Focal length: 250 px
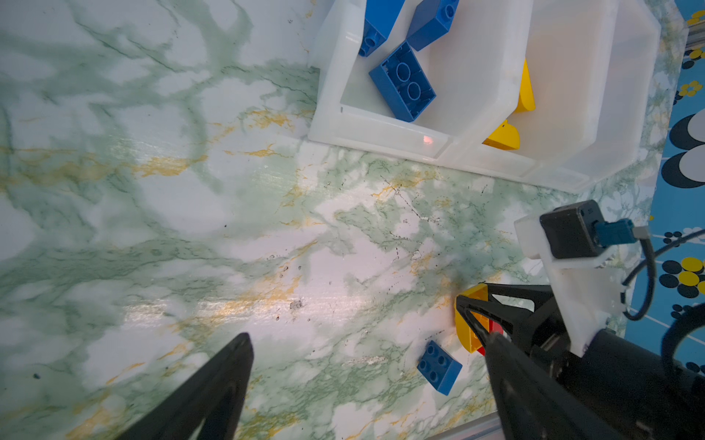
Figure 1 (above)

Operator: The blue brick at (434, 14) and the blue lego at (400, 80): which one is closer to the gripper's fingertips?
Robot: The blue lego
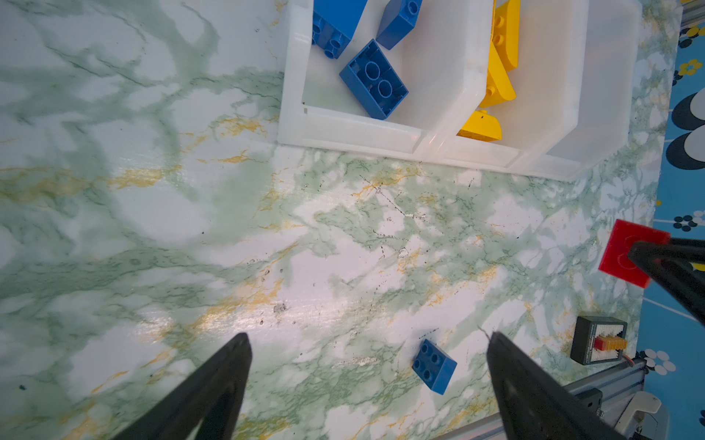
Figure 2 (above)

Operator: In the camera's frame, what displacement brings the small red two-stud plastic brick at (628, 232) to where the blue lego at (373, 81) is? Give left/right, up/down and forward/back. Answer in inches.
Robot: Left by 8.7 inches, then up by 4.6 inches, then back by 0.7 inches
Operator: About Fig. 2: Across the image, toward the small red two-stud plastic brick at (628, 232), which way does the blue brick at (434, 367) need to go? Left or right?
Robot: Right
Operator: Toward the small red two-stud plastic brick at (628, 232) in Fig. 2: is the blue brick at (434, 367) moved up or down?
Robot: Up
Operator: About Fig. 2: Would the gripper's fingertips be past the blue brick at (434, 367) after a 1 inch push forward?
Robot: No
